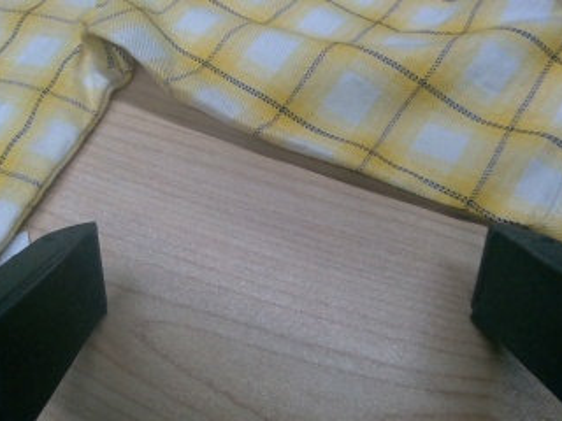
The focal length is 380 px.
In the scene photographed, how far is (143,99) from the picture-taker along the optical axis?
123mm

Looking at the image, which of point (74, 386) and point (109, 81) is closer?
point (74, 386)

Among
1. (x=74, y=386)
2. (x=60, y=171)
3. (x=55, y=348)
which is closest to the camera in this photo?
(x=55, y=348)

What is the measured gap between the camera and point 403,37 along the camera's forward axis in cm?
12.6

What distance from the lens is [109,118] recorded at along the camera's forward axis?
0.119 metres

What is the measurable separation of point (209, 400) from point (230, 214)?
4.7 cm

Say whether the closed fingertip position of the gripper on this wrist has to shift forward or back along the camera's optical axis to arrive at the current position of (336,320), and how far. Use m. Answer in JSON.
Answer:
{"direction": "back", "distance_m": 0.018}

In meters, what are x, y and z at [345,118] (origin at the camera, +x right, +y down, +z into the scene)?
(0.019, -0.028, 0.116)

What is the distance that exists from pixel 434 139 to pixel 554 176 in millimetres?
32

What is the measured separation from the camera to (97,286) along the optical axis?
7.7cm

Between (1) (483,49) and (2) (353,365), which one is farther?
(1) (483,49)

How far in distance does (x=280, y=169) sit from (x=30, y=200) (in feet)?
0.234

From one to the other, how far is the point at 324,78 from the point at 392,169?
34mm

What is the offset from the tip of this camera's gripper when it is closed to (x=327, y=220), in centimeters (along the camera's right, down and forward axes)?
(1.2, -0.4, -0.6)

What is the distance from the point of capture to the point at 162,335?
0.090m

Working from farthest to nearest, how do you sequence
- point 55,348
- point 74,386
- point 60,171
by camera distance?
point 60,171, point 74,386, point 55,348

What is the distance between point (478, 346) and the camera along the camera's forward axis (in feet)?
0.307

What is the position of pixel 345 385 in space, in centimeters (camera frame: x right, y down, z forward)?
(1.4, 4.0, 8.8)

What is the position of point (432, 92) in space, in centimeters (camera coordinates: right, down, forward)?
(4.5, -3.5, 11.7)

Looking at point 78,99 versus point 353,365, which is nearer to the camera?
point 353,365

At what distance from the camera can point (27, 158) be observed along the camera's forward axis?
0.352 feet

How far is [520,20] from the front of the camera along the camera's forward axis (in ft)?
0.404

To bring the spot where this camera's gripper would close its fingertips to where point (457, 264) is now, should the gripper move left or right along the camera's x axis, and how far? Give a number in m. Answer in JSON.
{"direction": "right", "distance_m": 0.045}

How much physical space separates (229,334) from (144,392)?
23 millimetres

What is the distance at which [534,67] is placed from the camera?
0.394 ft

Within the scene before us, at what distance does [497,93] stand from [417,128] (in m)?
0.028

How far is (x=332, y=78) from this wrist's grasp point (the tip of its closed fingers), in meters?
0.049
